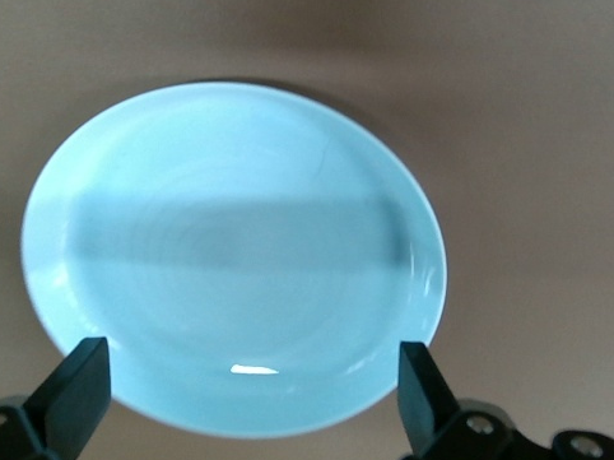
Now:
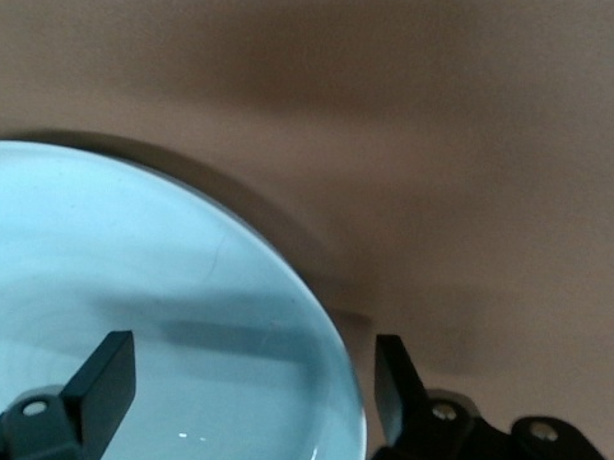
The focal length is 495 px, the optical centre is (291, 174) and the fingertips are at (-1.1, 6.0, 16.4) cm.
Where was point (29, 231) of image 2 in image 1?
[187, 156]
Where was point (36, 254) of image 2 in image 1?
[191, 174]
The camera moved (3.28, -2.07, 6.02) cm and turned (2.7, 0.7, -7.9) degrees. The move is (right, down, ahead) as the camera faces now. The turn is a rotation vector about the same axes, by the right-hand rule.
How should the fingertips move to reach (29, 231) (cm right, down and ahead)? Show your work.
In image 1: (187, 156)
Lens distortion: small
Without the rotation = (187, 156) rotated by (-2.7, -0.7, 7.9) degrees = (183, 165)
Shift in x = 183 − 29 = 154 px
Pixels from centre = 183 − 291 = -108 px
Depth = (focal length × move right − pixels from centre × move ahead) ÷ shift = (495 × 3.28 − (-108) × 6.02) ÷ 154 = (1623.6 − (-650.16)) ÷ 154 = 2273.76 ÷ 154 = 14.8 cm
Right of the camera = (x − centre x) × depth ÷ focal length = (29 − 291) × 14.8 ÷ 495 = -7.8 cm
Down from the camera = (y − centre y) × depth ÷ focal length = (231 − 174) × 14.8 ÷ 495 = 1.7 cm
Offset = (right, down, depth) − fingertips = (-7.8, 1.7, 14.8) − (-1.1, 6.0, 16.4) = (-6.7, -4.3, -1.6) cm
Is that point where the fingertips would close? no
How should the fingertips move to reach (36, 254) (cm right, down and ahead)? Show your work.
In image 1: (191, 174)
Lens distortion: small
Without the rotation = (191, 174) rotated by (-2.7, -0.7, 7.9) degrees = (184, 183)
Shift in x = 184 − 36 = 148 px
Pixels from centre = 184 − 291 = -107 px
Depth = (focal length × move right − pixels from centre × move ahead) ÷ shift = (495 × 3.28 − (-107) × 6.02) ÷ 148 = (1623.6 − (-644.14)) ÷ 148 = 2267.74 ÷ 148 = 15.3 cm
Right of the camera = (x − centre x) × depth ÷ focal length = (36 − 291) × 15.3 ÷ 495 = -7.9 cm
Down from the camera = (y − centre y) × depth ÷ focal length = (254 − 174) × 15.3 ÷ 495 = 2.5 cm
Offset = (right, down, depth) − fingertips = (-7.9, 2.5, 15.3) − (-1.1, 6.0, 16.4) = (-6.8, -3.5, -1.1) cm
Is that point where the fingertips would close? no
